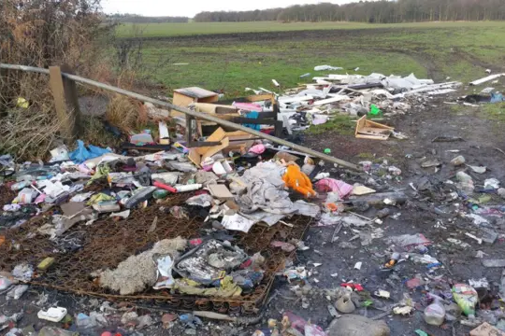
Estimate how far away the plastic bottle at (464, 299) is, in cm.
339.1
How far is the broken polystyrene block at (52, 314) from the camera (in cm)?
332.2
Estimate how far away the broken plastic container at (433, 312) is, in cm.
322.3
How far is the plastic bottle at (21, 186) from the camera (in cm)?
564.3
